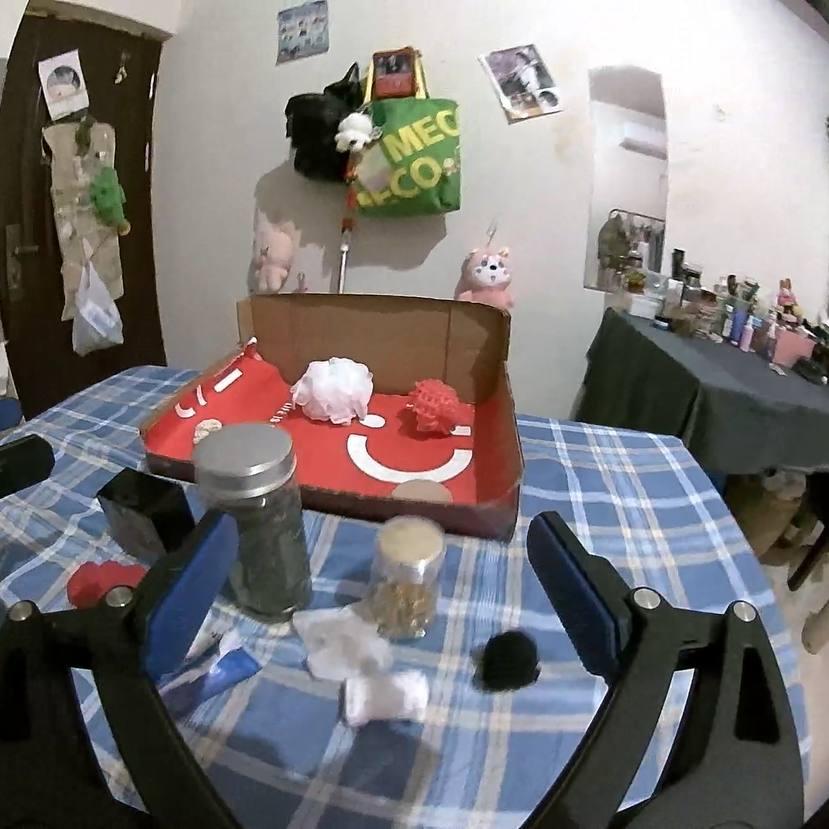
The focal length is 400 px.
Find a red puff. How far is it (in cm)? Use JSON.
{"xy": [438, 410], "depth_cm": 42.4}
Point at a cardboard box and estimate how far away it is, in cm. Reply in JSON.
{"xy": [406, 338], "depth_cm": 51.4}
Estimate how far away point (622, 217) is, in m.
1.021
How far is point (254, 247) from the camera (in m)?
1.365
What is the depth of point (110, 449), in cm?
39.1
